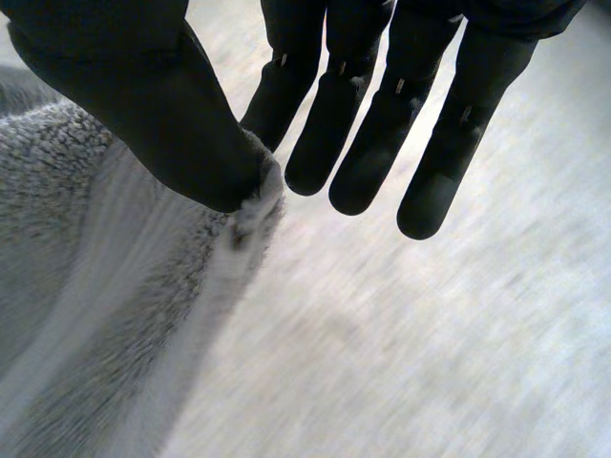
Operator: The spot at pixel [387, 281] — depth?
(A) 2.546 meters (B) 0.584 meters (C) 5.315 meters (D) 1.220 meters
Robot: B
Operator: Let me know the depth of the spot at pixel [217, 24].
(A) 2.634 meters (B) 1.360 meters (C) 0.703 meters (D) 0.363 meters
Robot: C
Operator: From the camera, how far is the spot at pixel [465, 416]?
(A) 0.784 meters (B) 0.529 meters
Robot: B
